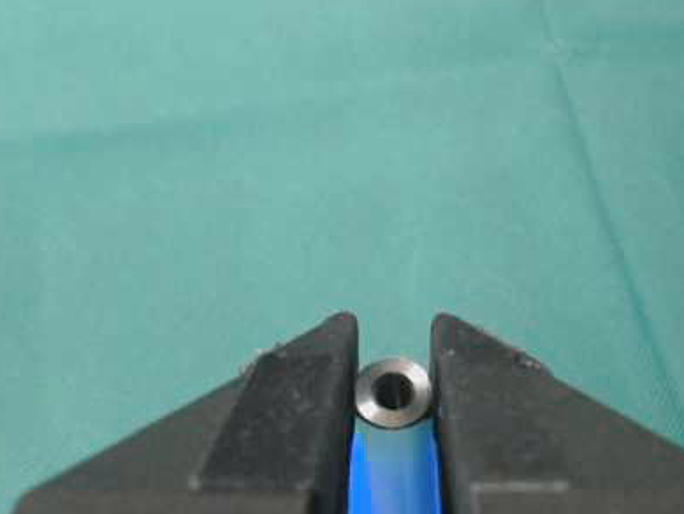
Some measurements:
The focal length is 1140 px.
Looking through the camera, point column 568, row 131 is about 33.4 cm away.
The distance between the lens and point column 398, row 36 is 36.2 cm.
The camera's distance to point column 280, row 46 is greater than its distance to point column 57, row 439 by 7.6 cm.
